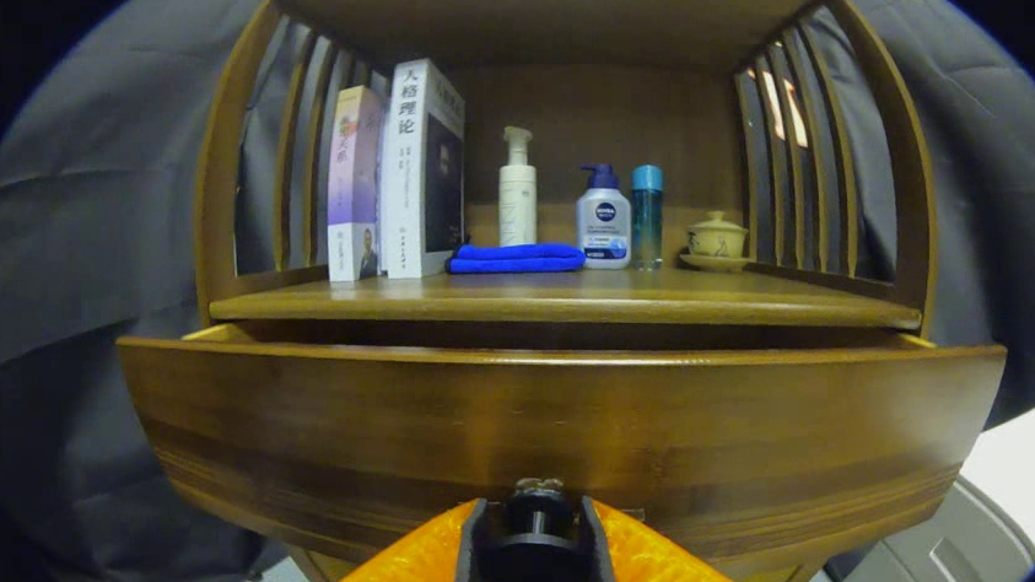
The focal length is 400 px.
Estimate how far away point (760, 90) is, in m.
0.365
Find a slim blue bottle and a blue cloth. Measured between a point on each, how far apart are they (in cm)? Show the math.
Slim blue bottle: at (645, 177), depth: about 41.6 cm
Blue cloth: at (540, 257), depth: about 39.1 cm
Difference in the image plane: about 17.1 cm
Depth difference = 41.6 - 39.1 = 2.5 cm
Total distance = sqrt(difference in the image plane^2 + depth difference^2) = sqrt(17.1^2 + 2.5^2) = 17.3 cm
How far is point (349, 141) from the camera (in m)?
0.312
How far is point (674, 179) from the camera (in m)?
0.503
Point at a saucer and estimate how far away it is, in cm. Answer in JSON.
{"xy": [715, 263], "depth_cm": 43.4}
